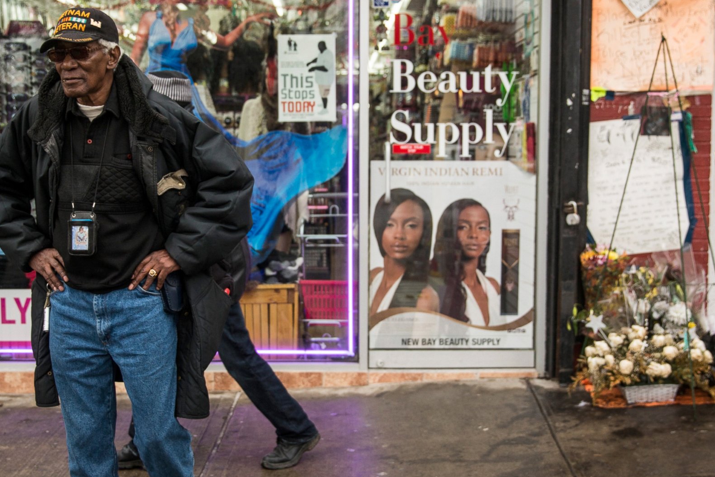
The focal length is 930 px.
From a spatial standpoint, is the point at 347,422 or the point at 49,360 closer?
the point at 49,360

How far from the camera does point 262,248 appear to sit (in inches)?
224

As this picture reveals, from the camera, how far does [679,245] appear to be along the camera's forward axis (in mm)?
5608

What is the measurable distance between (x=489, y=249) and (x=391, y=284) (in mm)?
637

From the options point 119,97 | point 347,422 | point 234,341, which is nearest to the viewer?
point 119,97

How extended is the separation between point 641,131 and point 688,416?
1686 millimetres

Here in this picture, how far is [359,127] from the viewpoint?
5605 millimetres

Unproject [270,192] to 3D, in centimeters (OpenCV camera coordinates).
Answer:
(-53, -28, 564)

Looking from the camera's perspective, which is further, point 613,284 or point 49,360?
point 613,284

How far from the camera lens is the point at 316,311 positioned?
18.8 feet

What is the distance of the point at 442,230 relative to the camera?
567 centimetres

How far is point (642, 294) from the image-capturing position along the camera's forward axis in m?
5.53

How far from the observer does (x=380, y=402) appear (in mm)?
5380

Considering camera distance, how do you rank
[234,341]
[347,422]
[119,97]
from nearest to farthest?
[119,97] < [234,341] < [347,422]

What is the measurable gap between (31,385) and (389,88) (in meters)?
2.85

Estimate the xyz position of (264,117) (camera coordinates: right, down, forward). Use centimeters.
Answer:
(-56, -73, 560)

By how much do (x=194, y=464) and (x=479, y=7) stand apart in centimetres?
313

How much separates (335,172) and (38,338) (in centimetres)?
278

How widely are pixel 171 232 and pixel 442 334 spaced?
294cm

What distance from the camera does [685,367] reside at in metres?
5.24

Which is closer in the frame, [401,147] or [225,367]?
[225,367]

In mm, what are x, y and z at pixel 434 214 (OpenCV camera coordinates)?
(469, -144, 5663)

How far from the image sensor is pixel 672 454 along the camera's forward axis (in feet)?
14.7
